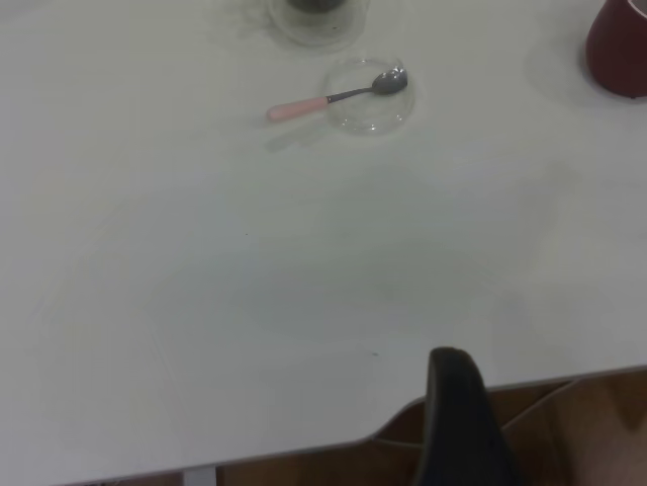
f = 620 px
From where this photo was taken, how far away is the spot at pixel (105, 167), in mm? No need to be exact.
Approximately 552 mm.

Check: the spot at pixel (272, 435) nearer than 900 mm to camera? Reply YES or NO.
YES.

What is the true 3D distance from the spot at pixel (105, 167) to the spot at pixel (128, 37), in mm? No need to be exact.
approx 151 mm

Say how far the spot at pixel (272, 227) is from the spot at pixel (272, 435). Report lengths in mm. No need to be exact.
Roughly 170 mm in a straight line.

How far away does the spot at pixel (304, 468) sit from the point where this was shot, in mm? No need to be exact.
About 1219 mm.

